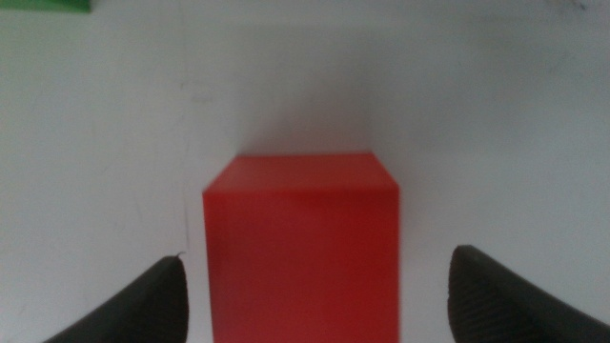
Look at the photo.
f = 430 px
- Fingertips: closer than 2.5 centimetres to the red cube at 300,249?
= yes
